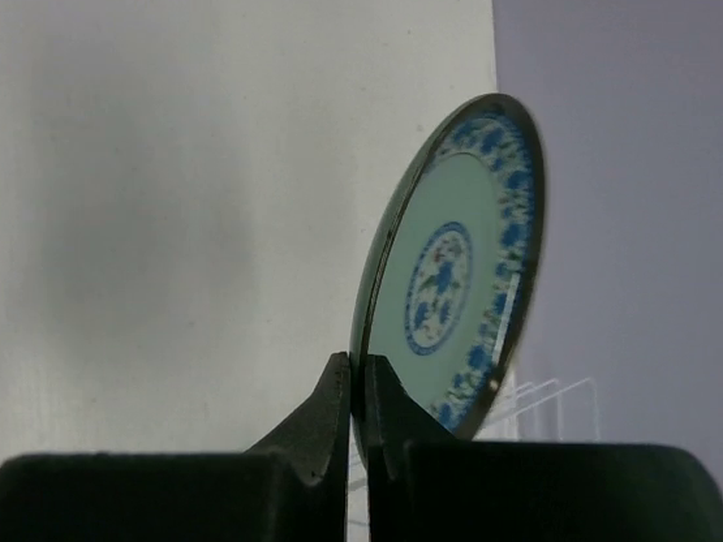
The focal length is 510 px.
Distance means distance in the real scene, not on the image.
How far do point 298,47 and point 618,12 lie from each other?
34.7 centimetres

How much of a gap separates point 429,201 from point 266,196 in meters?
0.241

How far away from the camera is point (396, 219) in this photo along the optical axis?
14.8 centimetres

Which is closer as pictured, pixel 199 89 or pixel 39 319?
pixel 39 319

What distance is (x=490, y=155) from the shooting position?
20.5cm

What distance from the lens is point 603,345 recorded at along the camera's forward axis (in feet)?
1.881

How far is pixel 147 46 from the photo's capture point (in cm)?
34.8

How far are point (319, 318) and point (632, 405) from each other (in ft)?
1.216

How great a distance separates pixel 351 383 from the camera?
11.9 centimetres

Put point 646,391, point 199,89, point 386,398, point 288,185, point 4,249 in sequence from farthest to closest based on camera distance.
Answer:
point 646,391
point 288,185
point 199,89
point 4,249
point 386,398

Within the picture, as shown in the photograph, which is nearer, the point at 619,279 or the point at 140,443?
the point at 140,443

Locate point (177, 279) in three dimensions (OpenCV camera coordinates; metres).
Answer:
(-0.127, 0.006, 0.355)

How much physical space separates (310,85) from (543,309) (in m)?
0.382

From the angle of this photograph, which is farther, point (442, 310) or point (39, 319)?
point (39, 319)

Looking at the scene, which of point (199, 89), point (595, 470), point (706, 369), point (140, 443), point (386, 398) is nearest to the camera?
point (595, 470)

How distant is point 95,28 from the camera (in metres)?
0.326

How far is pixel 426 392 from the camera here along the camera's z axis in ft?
0.725

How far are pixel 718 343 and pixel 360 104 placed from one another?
16.32 inches

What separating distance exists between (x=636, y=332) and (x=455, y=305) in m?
0.412

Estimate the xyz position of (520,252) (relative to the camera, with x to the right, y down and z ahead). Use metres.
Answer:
(0.077, -0.009, 0.247)

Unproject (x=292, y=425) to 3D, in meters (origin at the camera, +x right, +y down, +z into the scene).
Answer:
(-0.012, 0.028, 0.091)

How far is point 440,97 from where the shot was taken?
556 mm

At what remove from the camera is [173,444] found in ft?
1.137
